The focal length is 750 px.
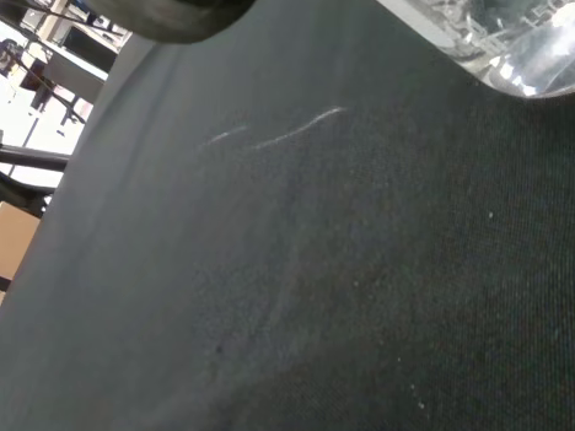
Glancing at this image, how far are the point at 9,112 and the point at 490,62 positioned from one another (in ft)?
15.76

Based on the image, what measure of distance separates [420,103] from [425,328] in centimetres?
6.9

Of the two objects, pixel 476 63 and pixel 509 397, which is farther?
pixel 476 63

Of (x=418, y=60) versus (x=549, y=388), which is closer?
(x=549, y=388)

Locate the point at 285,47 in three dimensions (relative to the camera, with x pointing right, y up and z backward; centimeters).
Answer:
(-0.1, 6.9, -31.2)

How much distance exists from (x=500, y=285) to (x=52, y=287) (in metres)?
0.40

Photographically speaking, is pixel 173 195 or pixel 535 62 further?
pixel 173 195

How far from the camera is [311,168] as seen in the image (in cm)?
22.9

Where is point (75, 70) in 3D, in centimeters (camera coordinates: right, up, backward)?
(-135.2, 92.5, -482.7)

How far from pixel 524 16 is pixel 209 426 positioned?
0.13 metres

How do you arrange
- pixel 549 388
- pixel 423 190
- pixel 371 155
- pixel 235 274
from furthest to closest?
pixel 235 274
pixel 371 155
pixel 423 190
pixel 549 388

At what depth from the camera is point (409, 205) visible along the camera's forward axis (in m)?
0.17

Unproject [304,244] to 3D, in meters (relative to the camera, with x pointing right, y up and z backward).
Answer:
(0.005, -0.008, -0.207)

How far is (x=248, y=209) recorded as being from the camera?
256mm

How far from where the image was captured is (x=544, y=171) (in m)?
0.14

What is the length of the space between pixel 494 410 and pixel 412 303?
36mm

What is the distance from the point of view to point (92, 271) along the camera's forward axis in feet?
1.35

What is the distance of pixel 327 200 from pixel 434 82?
0.04 meters

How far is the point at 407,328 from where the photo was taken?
0.15 meters

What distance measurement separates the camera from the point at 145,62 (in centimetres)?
61.9

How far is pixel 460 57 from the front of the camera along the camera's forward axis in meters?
0.15

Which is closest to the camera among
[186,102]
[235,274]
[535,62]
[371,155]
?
[535,62]

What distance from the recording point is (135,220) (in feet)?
1.26
